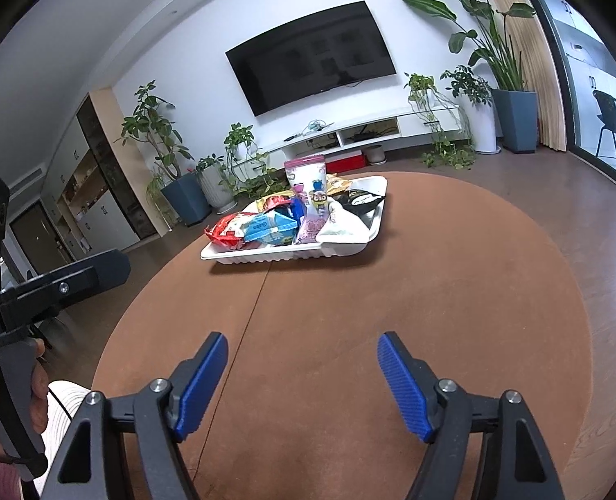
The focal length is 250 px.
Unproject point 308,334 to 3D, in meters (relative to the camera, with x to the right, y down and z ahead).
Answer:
(0.001, 0.076, 0.218)

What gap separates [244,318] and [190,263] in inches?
10.11

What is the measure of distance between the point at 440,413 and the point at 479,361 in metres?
0.115

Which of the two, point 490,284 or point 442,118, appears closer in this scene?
point 490,284

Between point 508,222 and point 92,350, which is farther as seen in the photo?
point 92,350

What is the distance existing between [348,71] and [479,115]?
1157mm

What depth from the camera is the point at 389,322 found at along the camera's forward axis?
19.7 centimetres

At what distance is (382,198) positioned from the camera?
11.86 inches

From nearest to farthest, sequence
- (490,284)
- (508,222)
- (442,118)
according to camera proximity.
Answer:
(490,284), (508,222), (442,118)

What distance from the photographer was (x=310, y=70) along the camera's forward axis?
1763 millimetres

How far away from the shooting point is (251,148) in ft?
7.193

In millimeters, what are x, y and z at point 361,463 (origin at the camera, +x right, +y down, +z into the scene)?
(33, 127, 108)

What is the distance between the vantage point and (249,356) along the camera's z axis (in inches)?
8.56

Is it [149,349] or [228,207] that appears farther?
[228,207]

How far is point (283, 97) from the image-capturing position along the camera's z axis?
6.359ft

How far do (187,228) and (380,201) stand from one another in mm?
2716

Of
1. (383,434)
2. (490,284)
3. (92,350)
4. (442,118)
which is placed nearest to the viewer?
(383,434)

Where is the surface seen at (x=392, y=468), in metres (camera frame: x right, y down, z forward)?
(0.051, 0.125, 0.099)

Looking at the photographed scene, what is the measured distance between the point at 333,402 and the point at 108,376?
330 millimetres

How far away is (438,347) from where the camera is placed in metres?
0.159

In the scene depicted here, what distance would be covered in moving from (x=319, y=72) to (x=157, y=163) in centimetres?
194.0

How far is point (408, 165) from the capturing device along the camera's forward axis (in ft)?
6.061

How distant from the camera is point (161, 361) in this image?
24.5cm
